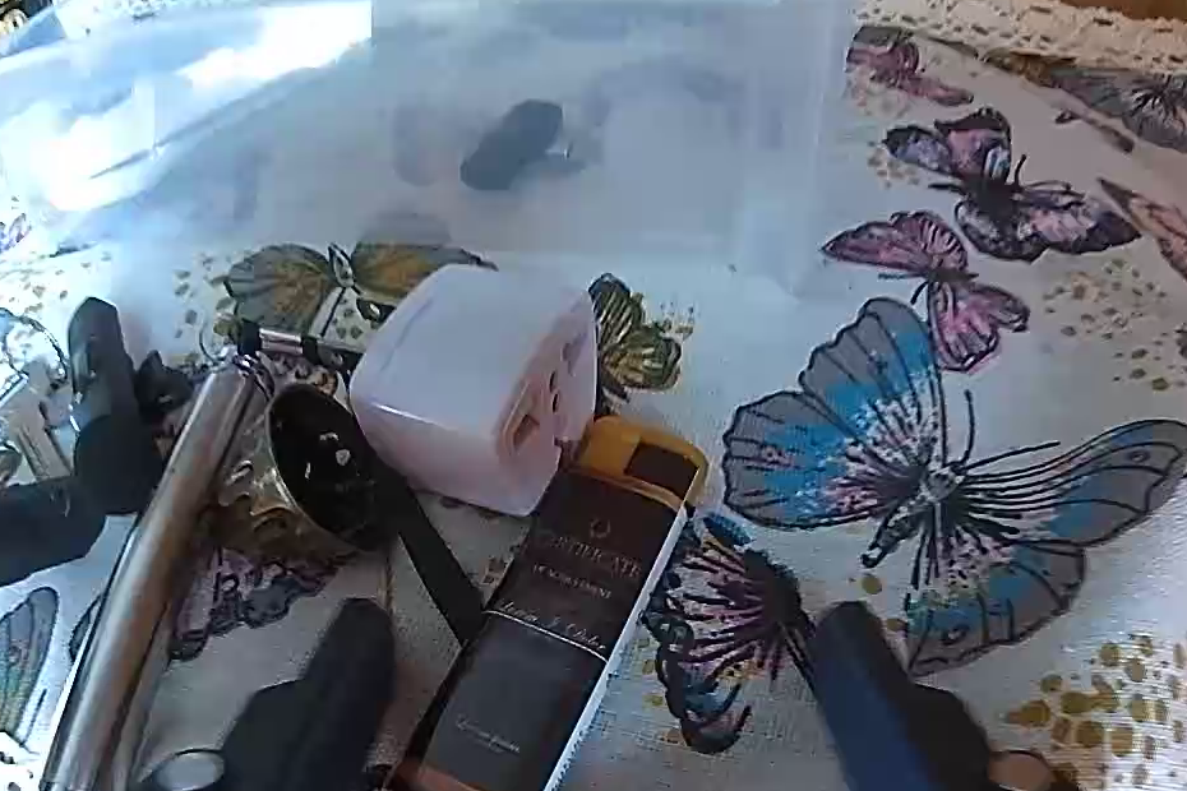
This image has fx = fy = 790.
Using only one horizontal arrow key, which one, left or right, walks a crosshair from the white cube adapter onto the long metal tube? left
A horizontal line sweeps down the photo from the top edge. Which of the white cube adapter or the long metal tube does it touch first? the white cube adapter
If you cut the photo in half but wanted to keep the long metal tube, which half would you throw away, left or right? right
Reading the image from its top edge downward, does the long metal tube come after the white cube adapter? yes
